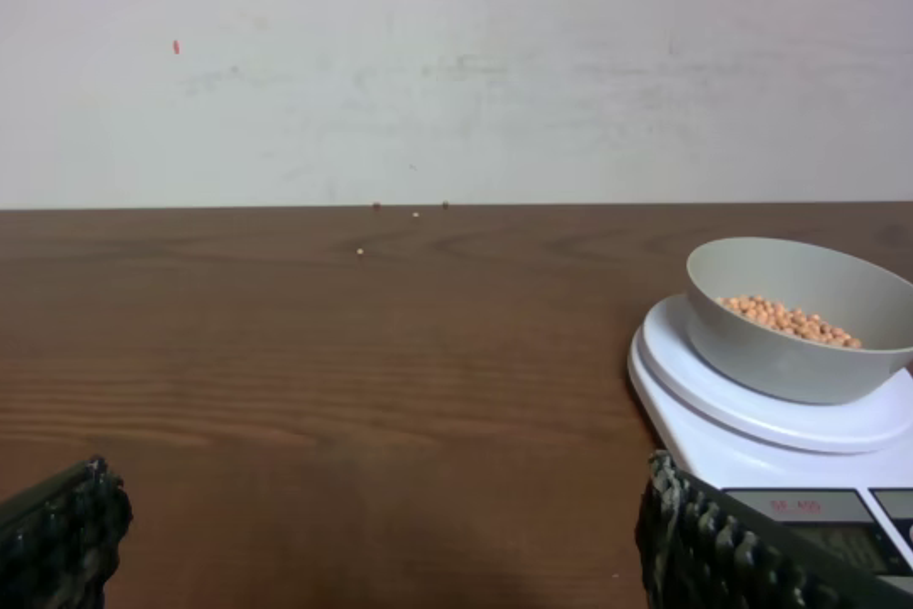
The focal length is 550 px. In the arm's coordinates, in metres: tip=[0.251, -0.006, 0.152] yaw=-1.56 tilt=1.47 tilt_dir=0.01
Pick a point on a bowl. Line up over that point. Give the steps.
Bowl: pixel (802, 317)
Going straight down, the gripper lands: below the image
Gap right in the image ≈ 0.258 m
Gap up in the image ≈ 0.222 m
Image right, in the arm's axes = (cos(yaw), sin(yaw)) = (cos(-1.56), sin(-1.56)) = (0.011, -1.000)
Image up, in the arm's axes = (-sin(yaw), cos(yaw)) = (1.000, 0.011)
Move = gap right × image right + gap up × image up = 0.258 × (0.011, -1.000) + 0.222 × (1.000, 0.011) = (0.225, -0.256) m
New position = tip + move = (0.251, -0.006) + (0.225, -0.256) = (0.476, -0.262) m
Distance to move = √(0.225² + (-0.256)²) = 0.341 m
Lined up already (within 0.02 m)? 0.341 ≥ 0.02, so no
